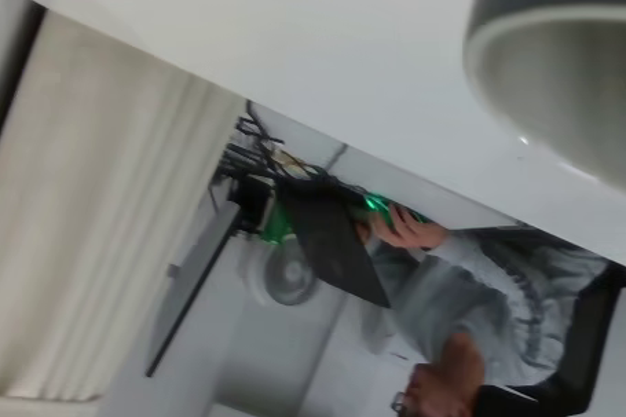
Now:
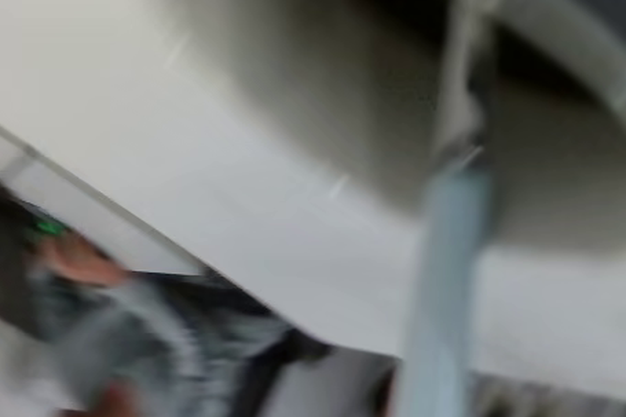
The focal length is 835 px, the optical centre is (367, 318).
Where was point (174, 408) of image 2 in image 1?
[512, 351]
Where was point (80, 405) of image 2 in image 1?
[426, 358]
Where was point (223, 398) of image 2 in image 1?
[556, 336]
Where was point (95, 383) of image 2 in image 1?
[436, 336]
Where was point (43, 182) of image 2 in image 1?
[360, 166]
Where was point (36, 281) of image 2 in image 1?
[372, 252]
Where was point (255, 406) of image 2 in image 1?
[594, 338]
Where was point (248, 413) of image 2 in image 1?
[588, 346]
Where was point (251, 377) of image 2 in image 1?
[585, 310]
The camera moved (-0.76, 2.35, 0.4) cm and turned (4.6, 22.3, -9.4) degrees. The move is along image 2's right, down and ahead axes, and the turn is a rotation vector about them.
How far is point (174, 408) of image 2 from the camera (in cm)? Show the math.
Match in image 1: (512, 351)
Lens distortion: small
Corrected for the turn = (512, 351) rotated by (-4.6, -22.3, 9.4) degrees = (171, 416)
Disparity in y = 416 − 408 = 8 px, too small to triangulate
Estimated depth ≈ 206.9 cm
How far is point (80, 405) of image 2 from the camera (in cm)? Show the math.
Match in image 1: (426, 358)
Lens distortion: small
Corrected for the turn = (426, 358) rotated by (-4.6, -22.3, 9.4) degrees = (78, 412)
Disparity in y = 412 − 405 = 7 px, too small to triangulate
Estimated depth ≈ 199.6 cm
